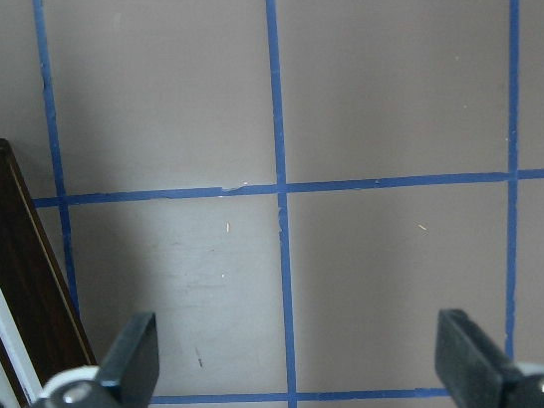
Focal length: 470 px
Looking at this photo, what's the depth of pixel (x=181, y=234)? Approximately 49.3 cm
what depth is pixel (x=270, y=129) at Approximately 47.7 cm
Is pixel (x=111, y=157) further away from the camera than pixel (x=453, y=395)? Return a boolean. True
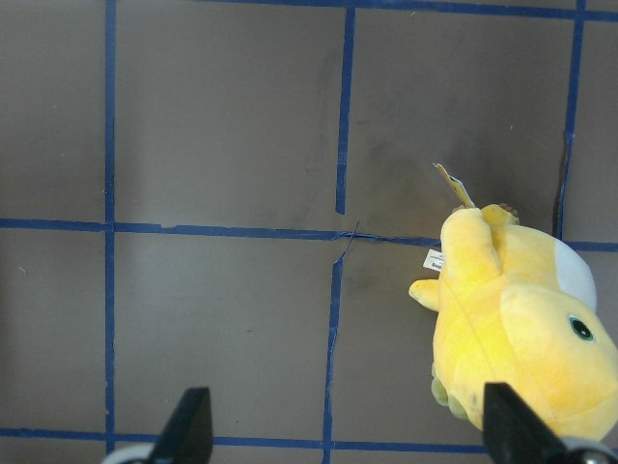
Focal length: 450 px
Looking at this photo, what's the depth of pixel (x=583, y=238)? Approximately 47.3 cm
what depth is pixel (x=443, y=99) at Approximately 45.9 cm
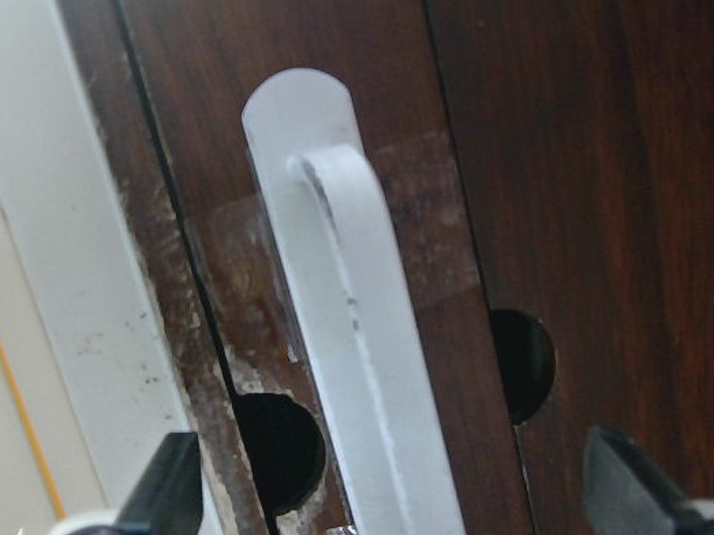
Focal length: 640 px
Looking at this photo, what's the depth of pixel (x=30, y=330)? Approximately 16.2 cm
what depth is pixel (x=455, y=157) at Approximately 18.4 cm
